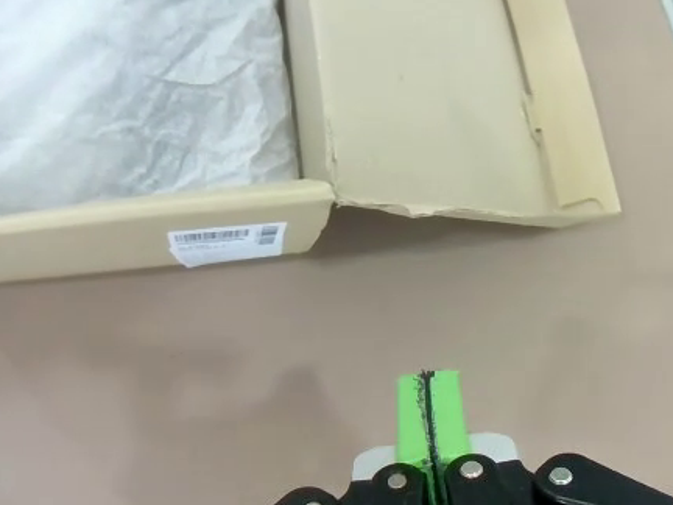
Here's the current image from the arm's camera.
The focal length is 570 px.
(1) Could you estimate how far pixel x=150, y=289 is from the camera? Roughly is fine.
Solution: It's 310 mm away.
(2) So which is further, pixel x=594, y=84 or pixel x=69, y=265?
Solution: I'd go with pixel x=594, y=84.
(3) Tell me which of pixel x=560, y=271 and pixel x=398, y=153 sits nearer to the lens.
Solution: Pixel x=398, y=153 is closer.
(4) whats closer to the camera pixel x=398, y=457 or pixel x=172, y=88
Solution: Pixel x=398, y=457 is nearer.
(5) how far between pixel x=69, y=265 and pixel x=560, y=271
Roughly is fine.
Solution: ~301 mm
